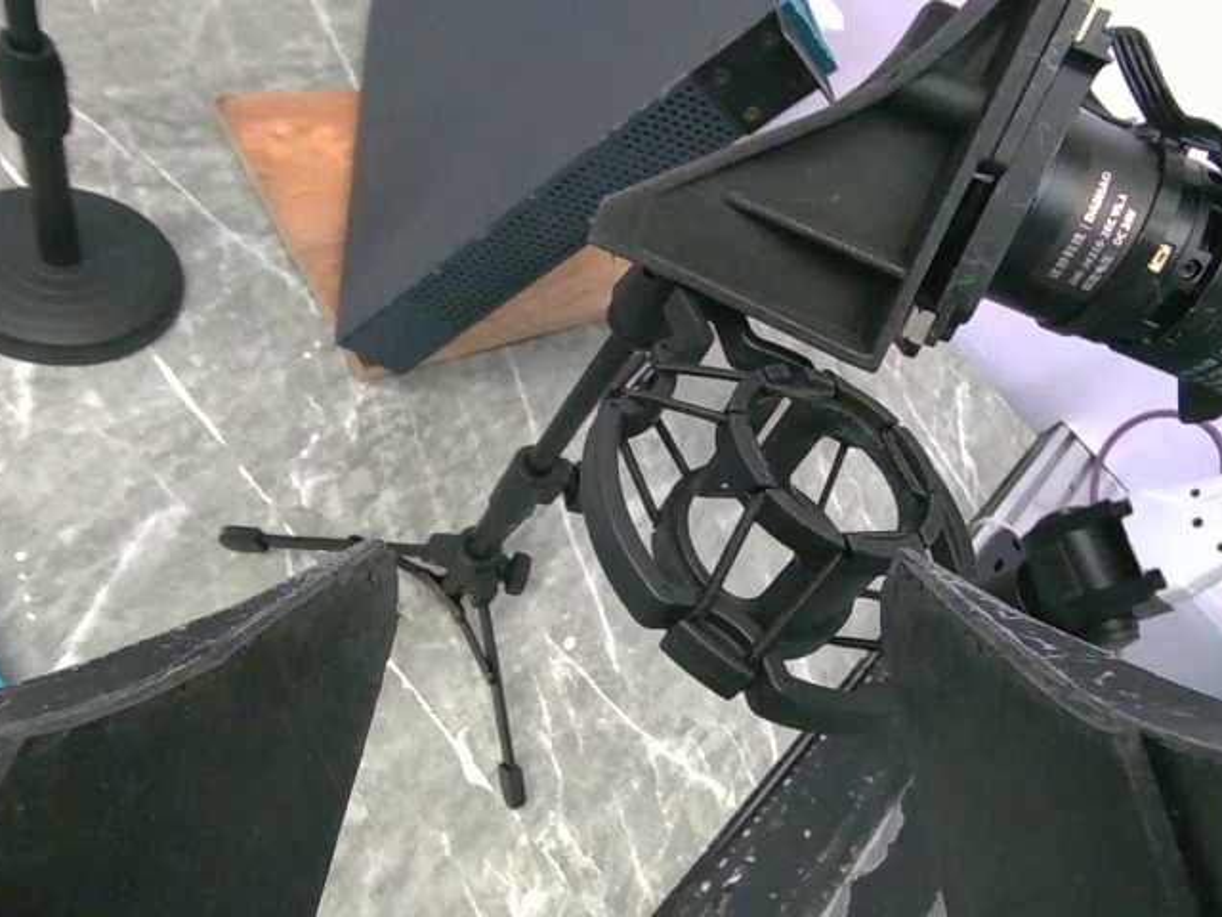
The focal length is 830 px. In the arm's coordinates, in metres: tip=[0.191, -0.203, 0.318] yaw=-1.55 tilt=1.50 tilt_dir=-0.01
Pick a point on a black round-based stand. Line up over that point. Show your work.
Black round-based stand: pixel (52, 268)
Where the gripper would land: (362, 840)
Offset right in the picture ≈ -0.213 m
Offset up in the picture ≈ 0.244 m
Picture right, in the arm's axes = (cos(yaw), sin(yaw)) = (cos(-1.55), sin(-1.55)) = (0.021, -1.000)
Picture up, in the arm's axes = (-sin(yaw), cos(yaw)) = (1.000, 0.021)
Move = offset right · picture right + offset up · picture up = -0.213 · (0.021, -1.000) + 0.244 · (1.000, 0.021) = (0.240, 0.218) m
Target = tip + move = (0.191, -0.203) + (0.240, 0.218) = (0.431, 0.015) m
Distance to move = √(0.240² + 0.218²) = 0.324 m
Lined up to begin with (within 0.02 m)? 0.324 ≥ 0.02, so no
